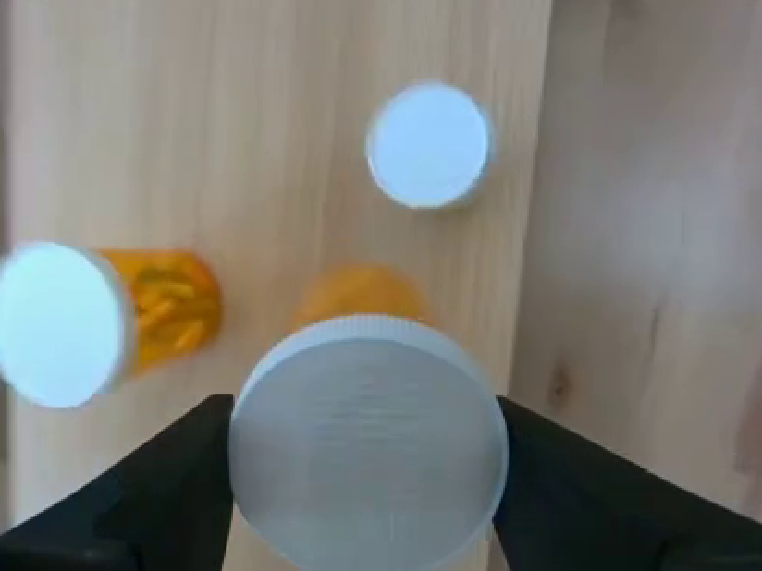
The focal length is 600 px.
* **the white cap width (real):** 2.6 cm
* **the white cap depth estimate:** 12.8 cm
